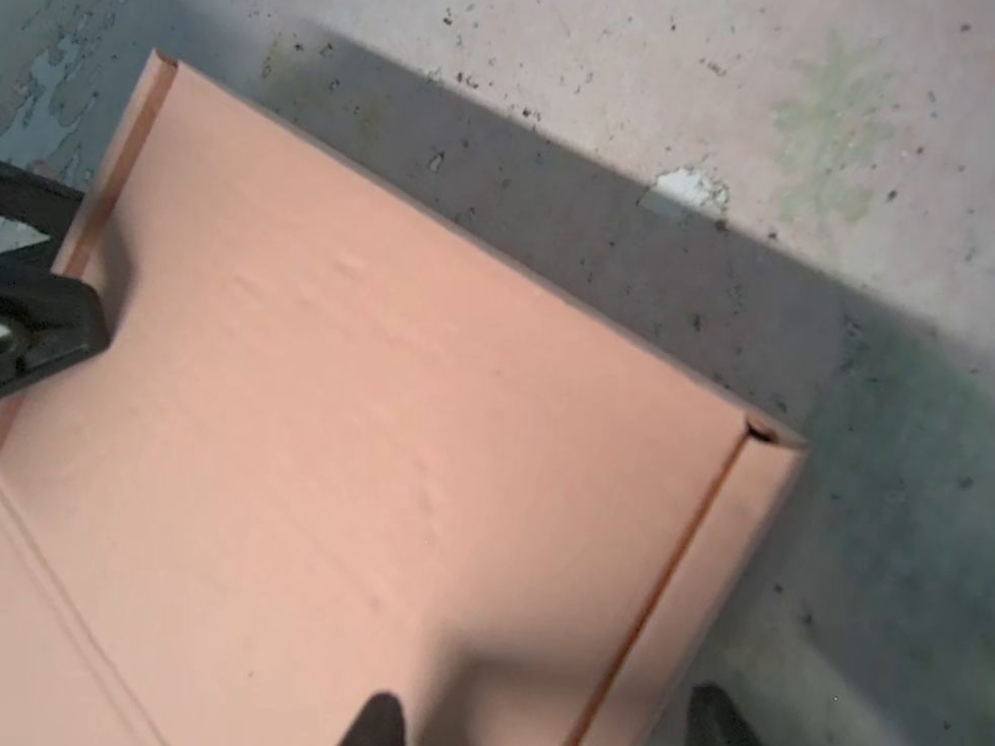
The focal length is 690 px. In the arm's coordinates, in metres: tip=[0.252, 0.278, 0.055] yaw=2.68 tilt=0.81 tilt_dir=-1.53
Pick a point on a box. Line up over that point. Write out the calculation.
Box: pixel (349, 434)
Going straight down, the gripper lands at: (529, 726)
Error right in the image ≈ -0.031 m
Error up in the image ≈ 0.038 m
Image right, in the arm's axes = (cos(yaw), sin(yaw)) = (cos(2.68), sin(2.68)) = (-0.895, 0.445)
Image up, in the arm's axes = (-sin(yaw), cos(yaw)) = (-0.445, -0.895)
Move = error right × image right + error up × image up = -0.031 × (-0.895, 0.445) + 0.038 × (-0.445, -0.895) = (0.011, -0.048) m
Target = tip + move = (0.252, 0.278) + (0.011, -0.048) = (0.263, 0.230) m
Distance to move = √(0.011² + (-0.048)²) = 0.049 m
Lined up before the move (within 0.02 m)? 0.049 ≥ 0.02, so no
